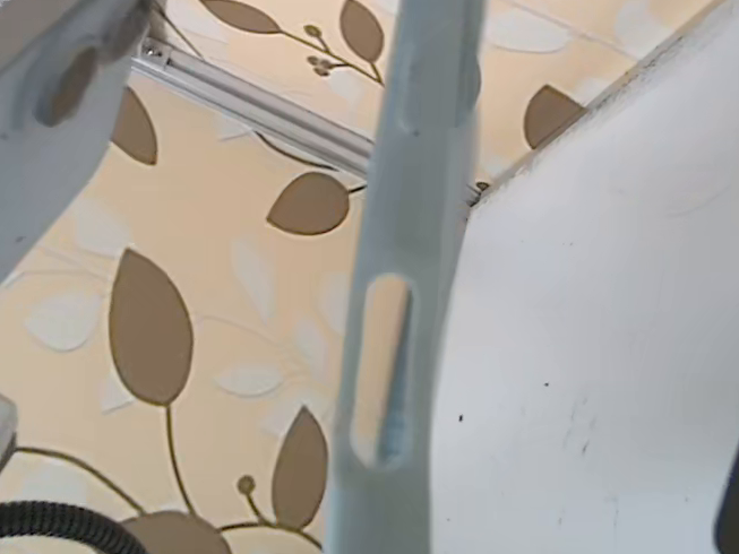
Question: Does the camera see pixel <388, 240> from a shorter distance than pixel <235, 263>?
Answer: Yep.

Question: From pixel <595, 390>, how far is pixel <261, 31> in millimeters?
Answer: 472

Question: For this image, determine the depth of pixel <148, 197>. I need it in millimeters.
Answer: 816

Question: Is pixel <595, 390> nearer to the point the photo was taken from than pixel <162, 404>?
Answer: Yep.

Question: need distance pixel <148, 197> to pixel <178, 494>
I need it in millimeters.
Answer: 288

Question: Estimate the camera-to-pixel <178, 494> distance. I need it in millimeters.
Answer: 761

